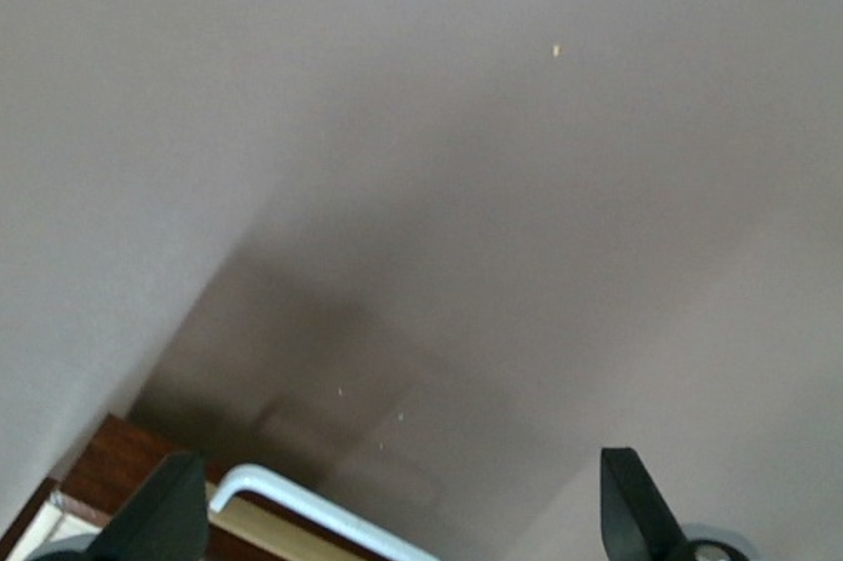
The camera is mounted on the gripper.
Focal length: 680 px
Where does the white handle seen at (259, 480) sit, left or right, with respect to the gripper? left
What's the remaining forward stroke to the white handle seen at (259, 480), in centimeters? 22.1
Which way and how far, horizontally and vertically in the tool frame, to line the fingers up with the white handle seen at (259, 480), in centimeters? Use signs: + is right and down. -9.8, 12.2
